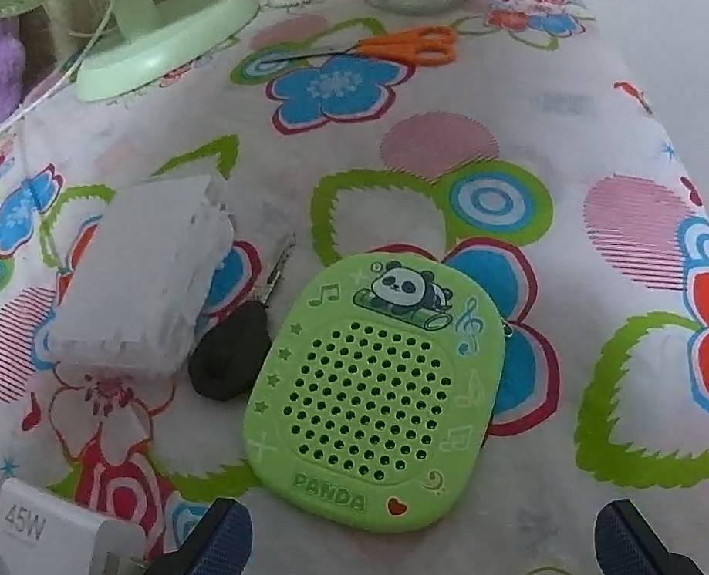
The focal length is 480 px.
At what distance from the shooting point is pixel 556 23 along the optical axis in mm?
284

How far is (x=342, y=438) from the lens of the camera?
13.4cm

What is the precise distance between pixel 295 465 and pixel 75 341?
0.09m

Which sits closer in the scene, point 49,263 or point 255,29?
point 49,263

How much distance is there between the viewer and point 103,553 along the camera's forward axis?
0.11 m

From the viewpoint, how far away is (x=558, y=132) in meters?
0.21

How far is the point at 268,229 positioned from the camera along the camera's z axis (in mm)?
200

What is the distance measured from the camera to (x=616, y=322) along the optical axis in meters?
0.15

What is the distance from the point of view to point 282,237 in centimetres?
19.5

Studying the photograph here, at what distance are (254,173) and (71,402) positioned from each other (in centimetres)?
13.2

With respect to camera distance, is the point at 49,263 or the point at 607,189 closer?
the point at 607,189

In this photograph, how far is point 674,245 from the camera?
6.42 inches

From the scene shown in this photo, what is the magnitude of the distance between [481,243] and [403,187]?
0.04 metres

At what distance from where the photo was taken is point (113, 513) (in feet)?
0.46

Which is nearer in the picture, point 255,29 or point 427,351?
point 427,351

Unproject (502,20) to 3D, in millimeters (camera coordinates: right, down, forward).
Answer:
(95, -197, 291)

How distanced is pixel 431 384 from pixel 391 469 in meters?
0.03

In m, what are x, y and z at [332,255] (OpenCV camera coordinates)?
(-0.009, -0.012, 0.184)

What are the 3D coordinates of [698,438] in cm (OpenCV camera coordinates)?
(11.1, 4.5, 11.9)

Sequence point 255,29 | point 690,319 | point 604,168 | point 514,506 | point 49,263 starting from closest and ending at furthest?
point 514,506
point 690,319
point 604,168
point 49,263
point 255,29

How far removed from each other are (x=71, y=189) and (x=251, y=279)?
0.17 metres

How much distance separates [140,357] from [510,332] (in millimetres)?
123

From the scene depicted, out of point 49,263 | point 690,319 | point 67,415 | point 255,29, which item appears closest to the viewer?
point 690,319
